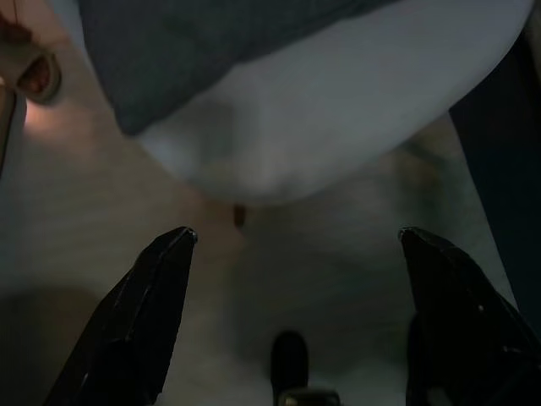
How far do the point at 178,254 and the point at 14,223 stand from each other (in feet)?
3.096

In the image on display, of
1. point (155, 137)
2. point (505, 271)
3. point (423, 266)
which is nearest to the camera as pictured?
point (423, 266)

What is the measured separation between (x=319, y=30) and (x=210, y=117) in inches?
5.23

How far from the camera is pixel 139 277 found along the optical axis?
3.07 inches

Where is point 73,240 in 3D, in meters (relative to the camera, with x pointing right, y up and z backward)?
(-0.480, -0.097, -0.817)

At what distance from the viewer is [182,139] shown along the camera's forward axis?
0.309 meters

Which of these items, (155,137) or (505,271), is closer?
(155,137)

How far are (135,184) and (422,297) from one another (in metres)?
0.807

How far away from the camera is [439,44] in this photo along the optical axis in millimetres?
331

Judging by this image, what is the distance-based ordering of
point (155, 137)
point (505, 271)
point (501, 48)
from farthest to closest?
1. point (505, 271)
2. point (501, 48)
3. point (155, 137)

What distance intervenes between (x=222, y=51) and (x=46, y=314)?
85.2 cm

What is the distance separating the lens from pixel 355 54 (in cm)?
32.9

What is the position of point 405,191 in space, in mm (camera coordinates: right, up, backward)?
(302, 20, -768)

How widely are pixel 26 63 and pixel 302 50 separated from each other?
2.498ft

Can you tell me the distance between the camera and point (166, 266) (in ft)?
0.276

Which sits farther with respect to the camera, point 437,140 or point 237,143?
point 437,140

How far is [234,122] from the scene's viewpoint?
1.041 ft

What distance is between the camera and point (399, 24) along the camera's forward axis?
1.079 ft

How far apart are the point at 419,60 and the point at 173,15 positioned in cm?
23.4

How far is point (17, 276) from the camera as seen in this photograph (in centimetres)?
82.7

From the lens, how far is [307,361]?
66.0 centimetres

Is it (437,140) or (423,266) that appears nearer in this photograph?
(423,266)

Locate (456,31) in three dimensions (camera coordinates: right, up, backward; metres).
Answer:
(0.181, 0.165, -0.330)
